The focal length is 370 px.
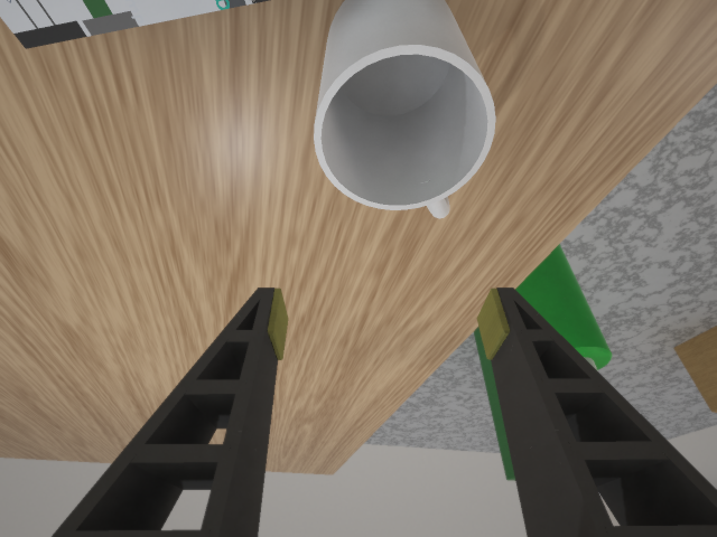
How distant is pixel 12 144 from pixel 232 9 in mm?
189

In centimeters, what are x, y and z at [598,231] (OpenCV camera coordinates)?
(107.1, -16.7, 163.4)

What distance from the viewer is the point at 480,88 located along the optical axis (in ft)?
0.439

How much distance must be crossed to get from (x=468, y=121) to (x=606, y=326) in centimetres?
260.4

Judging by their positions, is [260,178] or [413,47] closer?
[413,47]

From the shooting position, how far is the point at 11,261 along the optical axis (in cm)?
34.7

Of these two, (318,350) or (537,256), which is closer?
(537,256)

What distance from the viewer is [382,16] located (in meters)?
0.144

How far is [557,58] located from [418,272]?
202 mm

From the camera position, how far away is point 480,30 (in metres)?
0.198

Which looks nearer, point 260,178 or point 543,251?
point 260,178

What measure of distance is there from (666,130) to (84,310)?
557mm

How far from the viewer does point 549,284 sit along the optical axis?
1.650 ft

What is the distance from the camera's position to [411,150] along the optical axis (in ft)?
0.666

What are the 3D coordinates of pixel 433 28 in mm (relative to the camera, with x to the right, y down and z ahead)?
(28, -89, 135)

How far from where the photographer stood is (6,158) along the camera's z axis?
260mm

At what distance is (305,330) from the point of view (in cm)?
44.6
